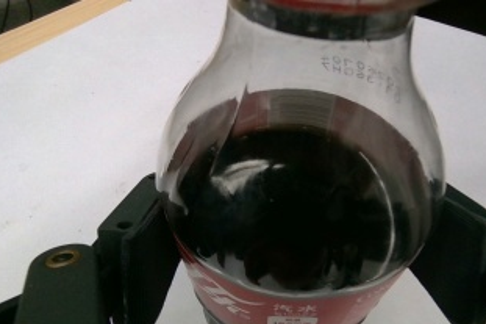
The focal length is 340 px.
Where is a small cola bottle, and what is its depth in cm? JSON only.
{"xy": [299, 182], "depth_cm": 6.5}
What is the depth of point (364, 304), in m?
0.082
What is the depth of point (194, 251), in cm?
7.6
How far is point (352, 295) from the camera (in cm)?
7.4
